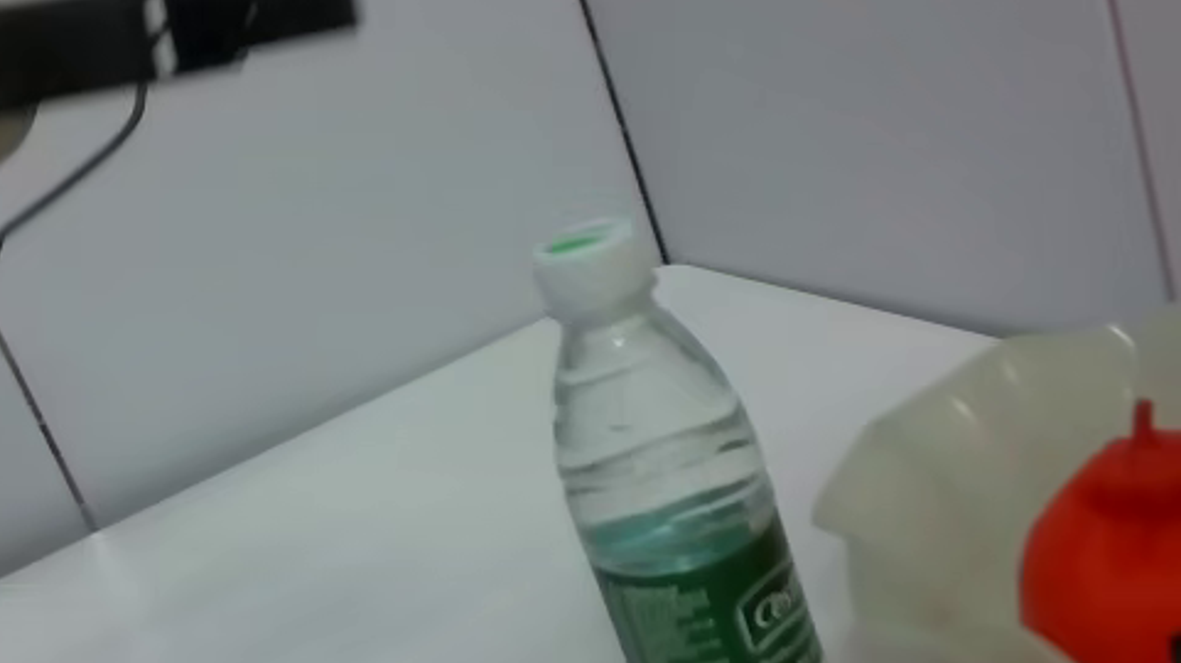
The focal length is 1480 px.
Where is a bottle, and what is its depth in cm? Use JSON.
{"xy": [671, 497], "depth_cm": 42.5}
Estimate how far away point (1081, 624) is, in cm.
41.4
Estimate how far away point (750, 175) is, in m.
0.828
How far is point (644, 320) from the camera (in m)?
0.426
